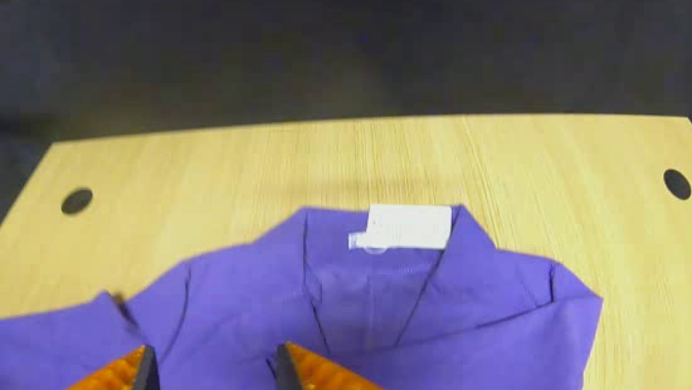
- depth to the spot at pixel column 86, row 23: 0.332 m.
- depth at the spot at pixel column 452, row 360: 0.322 m.
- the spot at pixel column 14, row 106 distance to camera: 0.431 m.
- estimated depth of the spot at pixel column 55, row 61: 0.373 m.
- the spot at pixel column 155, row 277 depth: 0.402 m.
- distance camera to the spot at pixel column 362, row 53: 0.419 m.
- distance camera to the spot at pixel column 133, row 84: 0.434 m.
